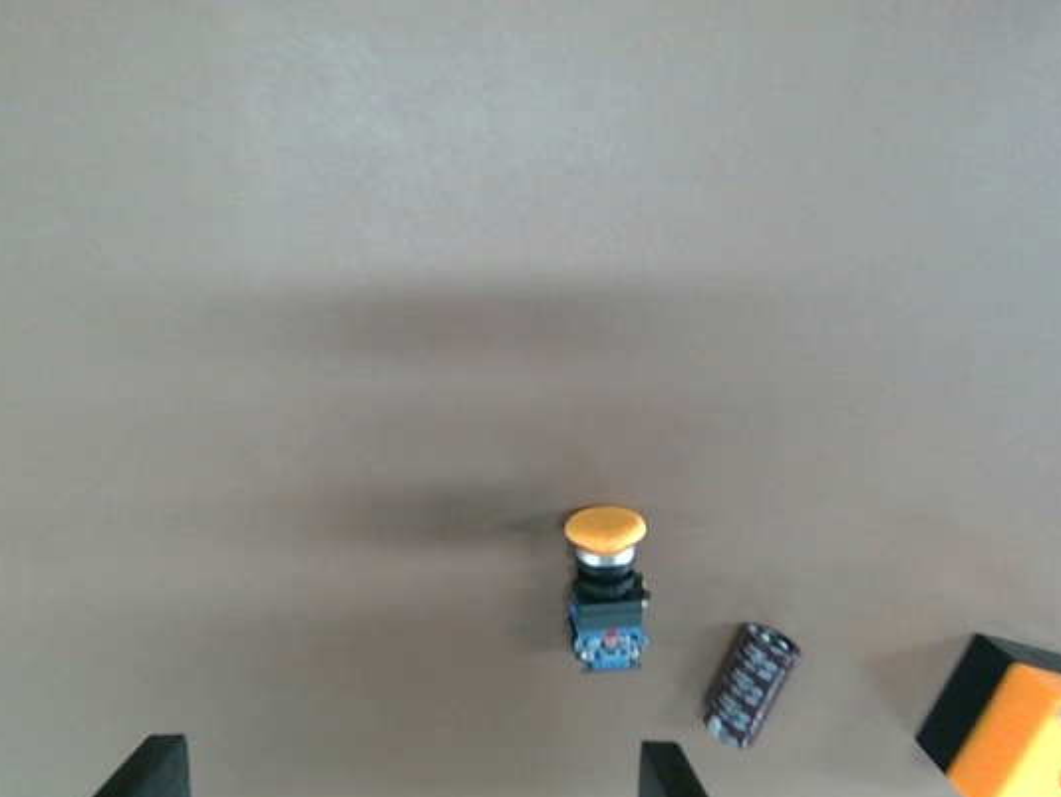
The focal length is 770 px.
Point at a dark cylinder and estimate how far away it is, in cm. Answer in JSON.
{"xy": [750, 686], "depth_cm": 40.0}
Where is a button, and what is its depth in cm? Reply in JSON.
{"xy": [606, 585], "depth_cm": 37.5}
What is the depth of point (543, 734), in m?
0.436
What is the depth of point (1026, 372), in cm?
37.3
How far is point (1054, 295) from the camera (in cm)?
36.1
